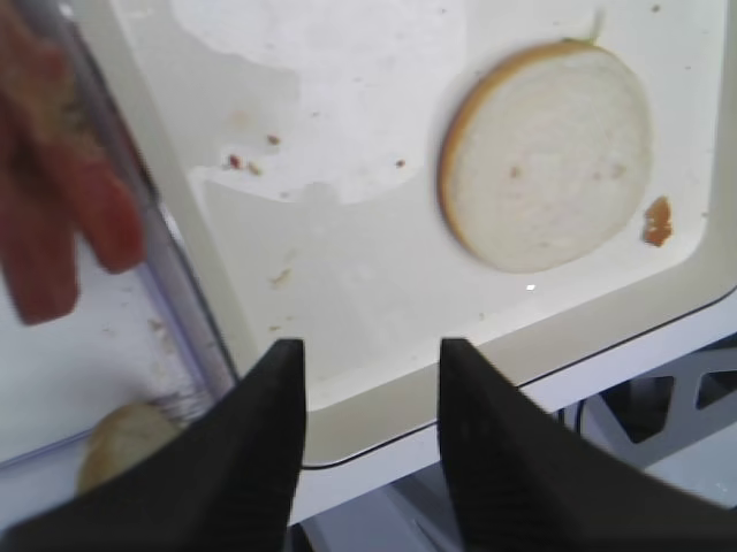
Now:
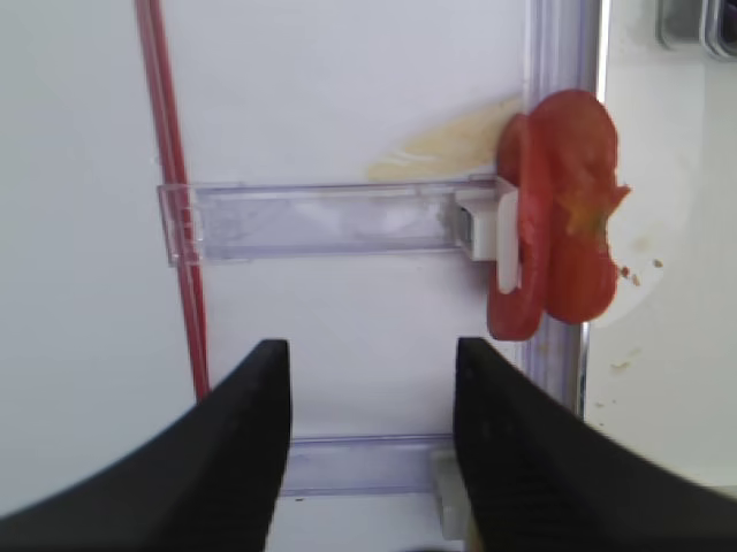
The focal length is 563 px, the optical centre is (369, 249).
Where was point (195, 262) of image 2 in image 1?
out of view
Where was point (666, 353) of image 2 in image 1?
[328, 245]
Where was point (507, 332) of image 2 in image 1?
[31, 313]
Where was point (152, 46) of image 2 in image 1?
out of view
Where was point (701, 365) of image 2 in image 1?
[373, 245]
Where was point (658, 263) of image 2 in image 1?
[273, 140]
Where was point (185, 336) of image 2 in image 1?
out of view
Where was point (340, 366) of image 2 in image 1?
out of view
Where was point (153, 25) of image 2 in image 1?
out of view
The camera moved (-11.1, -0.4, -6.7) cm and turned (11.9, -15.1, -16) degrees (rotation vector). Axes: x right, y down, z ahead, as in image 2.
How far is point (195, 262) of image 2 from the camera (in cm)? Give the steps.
Same point in image 1: out of view, so can't triangulate
Depth ~ 27.1 cm
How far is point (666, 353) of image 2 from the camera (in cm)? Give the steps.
Same point in image 1: (328, 245)
Lens distortion: small
Corrected for the turn = (328, 245) rotated by (-11.9, 15.1, 16) degrees = (463, 373)
Shift in x = 463 - 666 = -203 px
Pixels from centre = 463 - 369 = 94 px
Depth = (focal length * move right - pixels from centre * move ahead) / shift = (563 * (-11.1) - 94 * (-6.7)) / (-203) = (-6249.3 - (-629.8)) / (-203) = -5619.5 / (-203) = 27.7 cm
